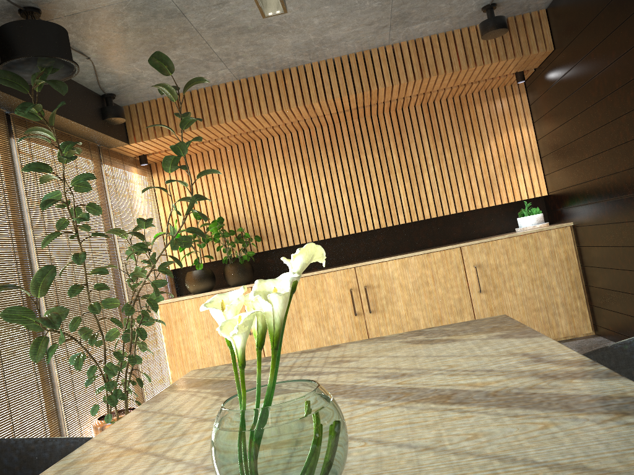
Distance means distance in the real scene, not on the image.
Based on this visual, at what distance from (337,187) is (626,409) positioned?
227 inches

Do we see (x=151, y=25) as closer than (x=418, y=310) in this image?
Yes

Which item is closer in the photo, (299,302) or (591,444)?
(591,444)

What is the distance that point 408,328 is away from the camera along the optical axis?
6.27m

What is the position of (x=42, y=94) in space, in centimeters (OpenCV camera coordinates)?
(-228, -118, 455)

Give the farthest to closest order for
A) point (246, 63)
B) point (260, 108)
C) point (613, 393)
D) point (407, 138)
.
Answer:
point (407, 138) → point (260, 108) → point (246, 63) → point (613, 393)

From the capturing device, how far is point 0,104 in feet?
14.0

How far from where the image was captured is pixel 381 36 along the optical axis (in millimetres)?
5526

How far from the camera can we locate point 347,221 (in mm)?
7166

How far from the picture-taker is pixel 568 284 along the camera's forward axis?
610 centimetres

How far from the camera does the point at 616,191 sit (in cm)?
490

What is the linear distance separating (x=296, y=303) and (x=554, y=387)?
4.90 meters

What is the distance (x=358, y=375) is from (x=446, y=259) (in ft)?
13.8

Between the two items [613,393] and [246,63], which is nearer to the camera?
[613,393]

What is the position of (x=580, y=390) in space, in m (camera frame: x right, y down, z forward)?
(0.74, 0.43, 1.54)

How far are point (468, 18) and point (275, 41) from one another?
1975 millimetres

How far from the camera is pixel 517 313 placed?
615 centimetres

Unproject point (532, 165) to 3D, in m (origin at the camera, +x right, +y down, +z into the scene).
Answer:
(2.64, -0.89, 6.74)

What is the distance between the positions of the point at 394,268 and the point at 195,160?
117 inches

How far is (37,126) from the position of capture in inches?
190

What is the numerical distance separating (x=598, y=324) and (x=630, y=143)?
230 centimetres

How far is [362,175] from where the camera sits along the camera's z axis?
6.95m

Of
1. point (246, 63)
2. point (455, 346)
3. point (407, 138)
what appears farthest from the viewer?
point (407, 138)
